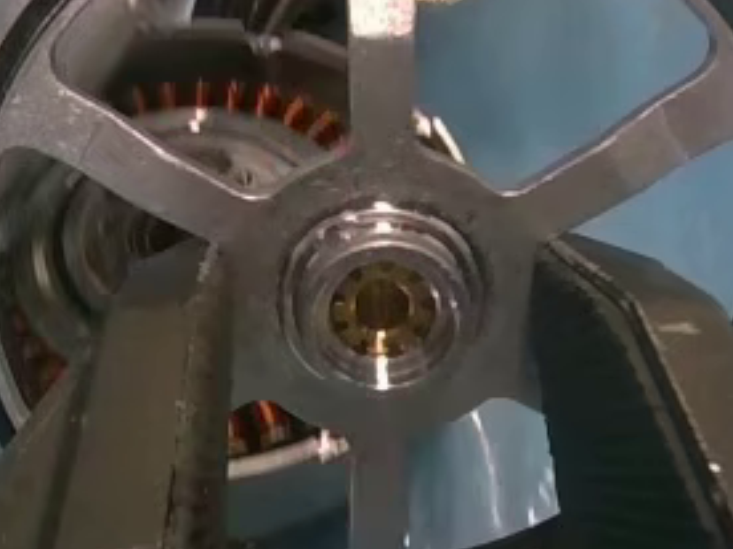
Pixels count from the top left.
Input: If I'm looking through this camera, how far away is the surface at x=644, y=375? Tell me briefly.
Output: I'd estimate 7.4 centimeters.
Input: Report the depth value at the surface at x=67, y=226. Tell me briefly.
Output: Estimated at 11.3 centimeters.
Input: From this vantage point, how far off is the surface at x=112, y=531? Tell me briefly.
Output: Its depth is about 6.1 centimeters.
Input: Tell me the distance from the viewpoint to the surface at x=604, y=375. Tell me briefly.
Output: Its depth is about 8.0 centimeters.
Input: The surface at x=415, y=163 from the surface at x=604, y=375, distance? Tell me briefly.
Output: Estimated: 2.5 centimeters.
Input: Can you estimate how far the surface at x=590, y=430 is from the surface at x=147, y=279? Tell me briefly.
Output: Estimated: 3.5 centimeters.
